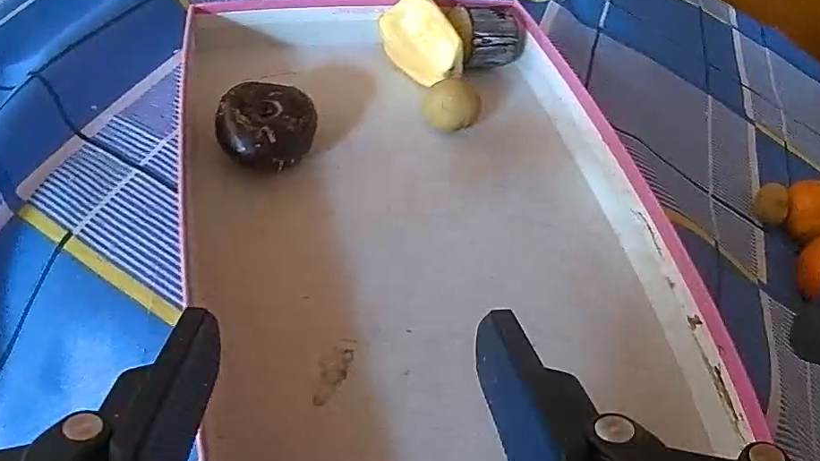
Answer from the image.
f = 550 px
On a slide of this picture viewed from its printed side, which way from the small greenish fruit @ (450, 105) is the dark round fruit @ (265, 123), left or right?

left

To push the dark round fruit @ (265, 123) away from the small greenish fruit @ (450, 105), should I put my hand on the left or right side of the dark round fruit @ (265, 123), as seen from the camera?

right

